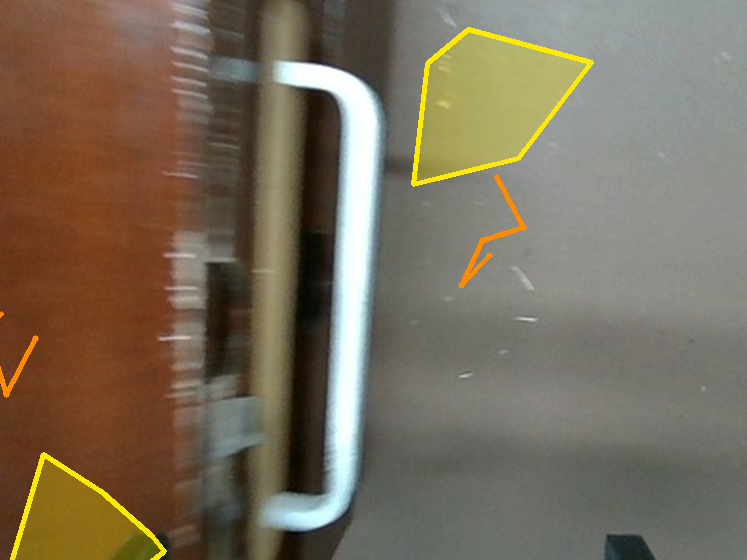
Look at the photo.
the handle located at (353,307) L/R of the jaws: left
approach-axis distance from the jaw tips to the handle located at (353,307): 9 centimetres
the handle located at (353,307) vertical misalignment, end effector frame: 4 centimetres up
